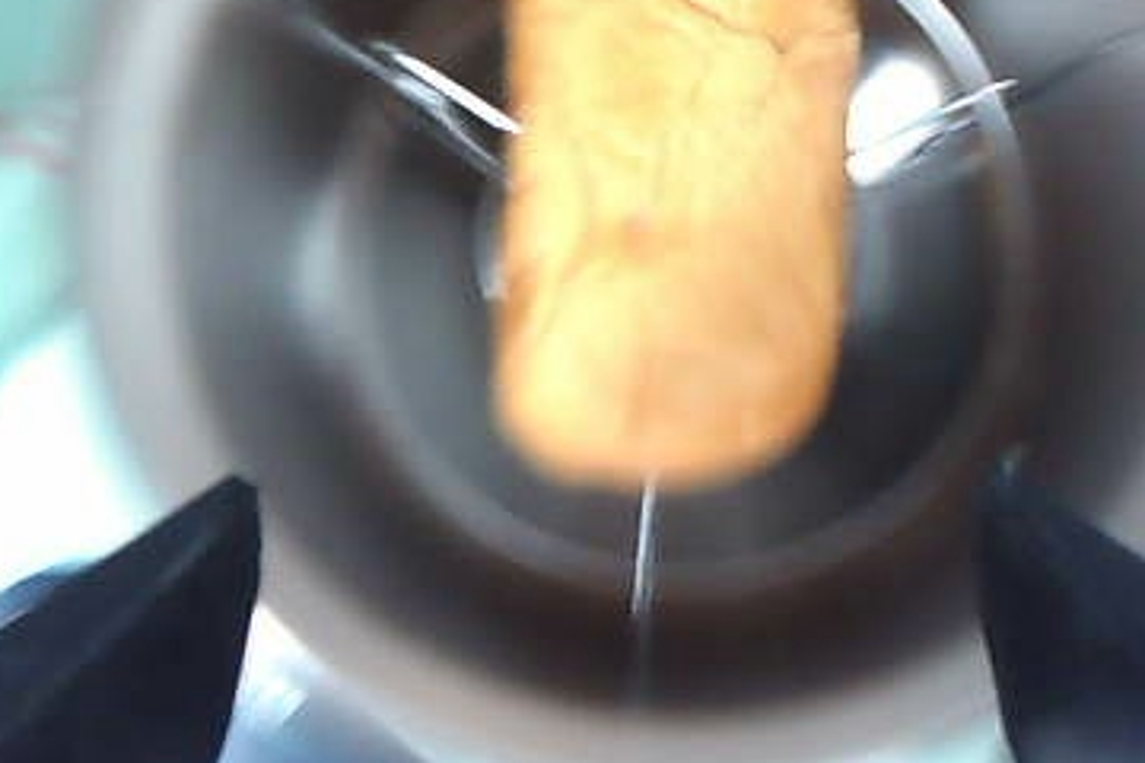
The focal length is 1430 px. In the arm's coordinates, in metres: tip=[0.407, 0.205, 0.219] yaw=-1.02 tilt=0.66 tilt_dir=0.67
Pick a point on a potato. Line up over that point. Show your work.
Potato: at (669, 144)
Spot straight below the gripper: (667, 551)
Error right in the picture ≈ 0.002 m
Error up in the picture ≈ 0.046 m
Picture right, in the arm's axes = (cos(yaw), sin(yaw)) = (cos(-1.02), sin(-1.02)) = (0.523, -0.852)
Picture up, in the arm's axes = (-sin(yaw), cos(yaw)) = (0.852, 0.523)
Move = error right × picture right + error up × picture up = 0.002 × (0.523, -0.852) + 0.046 × (0.852, 0.523) = (0.040, 0.022) m
Goal = tip + move = (0.407, 0.205) + (0.040, 0.022) = (0.447, 0.227) m
Distance to move = √(0.040² + 0.022²) = 0.046 m
Lined up before moving (within 0.02 m)? 0.046 ≥ 0.02, so no
